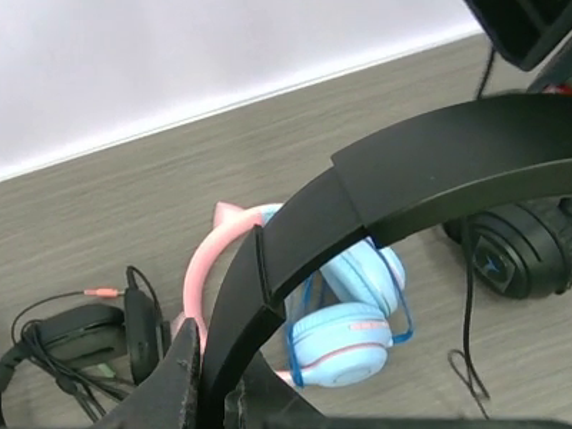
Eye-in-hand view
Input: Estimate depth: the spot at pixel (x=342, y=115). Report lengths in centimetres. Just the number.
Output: 66.4
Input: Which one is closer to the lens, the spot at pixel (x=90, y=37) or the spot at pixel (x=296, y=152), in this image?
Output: spot at pixel (x=90, y=37)
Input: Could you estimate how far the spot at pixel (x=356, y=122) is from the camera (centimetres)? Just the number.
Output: 65.8
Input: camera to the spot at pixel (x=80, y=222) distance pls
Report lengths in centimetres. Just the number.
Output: 60.7
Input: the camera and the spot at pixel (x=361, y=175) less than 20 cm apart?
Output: yep
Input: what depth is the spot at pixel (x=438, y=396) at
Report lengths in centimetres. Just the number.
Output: 51.0
